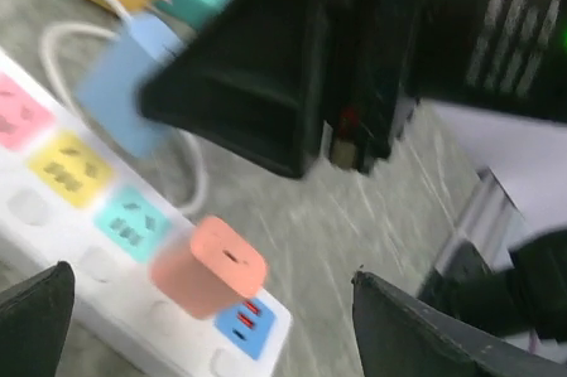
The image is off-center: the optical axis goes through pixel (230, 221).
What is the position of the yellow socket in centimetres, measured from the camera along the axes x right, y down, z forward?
(-8.5, -3.0, 25.0)
